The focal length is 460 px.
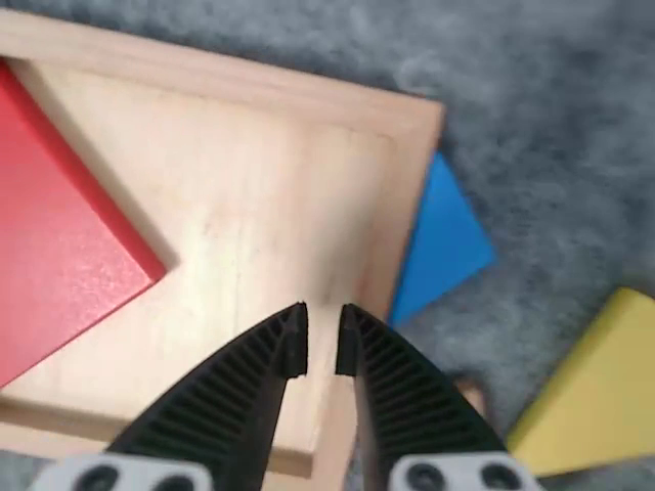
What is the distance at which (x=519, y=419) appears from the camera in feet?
0.466

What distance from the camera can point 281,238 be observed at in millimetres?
126

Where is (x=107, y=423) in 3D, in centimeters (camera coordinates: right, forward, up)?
(-7.0, 14.2, -5.5)

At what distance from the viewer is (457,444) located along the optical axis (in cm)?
8.0

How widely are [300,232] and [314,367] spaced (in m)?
0.042

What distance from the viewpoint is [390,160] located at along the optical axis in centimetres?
11.7

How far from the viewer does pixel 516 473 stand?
0.072 meters

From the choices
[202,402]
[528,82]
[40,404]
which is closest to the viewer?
[202,402]

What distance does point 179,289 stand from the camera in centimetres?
13.1

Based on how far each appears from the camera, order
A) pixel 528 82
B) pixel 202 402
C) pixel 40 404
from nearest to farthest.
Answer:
pixel 202 402, pixel 528 82, pixel 40 404

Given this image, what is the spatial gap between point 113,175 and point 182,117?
25 millimetres

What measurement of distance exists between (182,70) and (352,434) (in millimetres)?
109

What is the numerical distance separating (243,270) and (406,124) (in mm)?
59

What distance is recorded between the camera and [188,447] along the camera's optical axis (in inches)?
3.12

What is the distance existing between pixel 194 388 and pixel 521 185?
0.311ft

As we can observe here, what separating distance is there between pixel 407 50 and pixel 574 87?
0.043 m

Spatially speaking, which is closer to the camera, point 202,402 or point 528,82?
point 202,402

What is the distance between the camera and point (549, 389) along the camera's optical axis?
0.136m

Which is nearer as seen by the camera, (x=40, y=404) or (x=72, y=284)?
(x=72, y=284)

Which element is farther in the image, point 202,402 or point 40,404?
point 40,404

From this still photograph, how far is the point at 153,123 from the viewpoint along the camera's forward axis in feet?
0.389

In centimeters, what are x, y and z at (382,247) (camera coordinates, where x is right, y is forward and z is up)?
(1.1, 11.7, 0.0)

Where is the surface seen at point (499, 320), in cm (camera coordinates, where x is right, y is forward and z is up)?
(4.7, 13.5, -2.2)
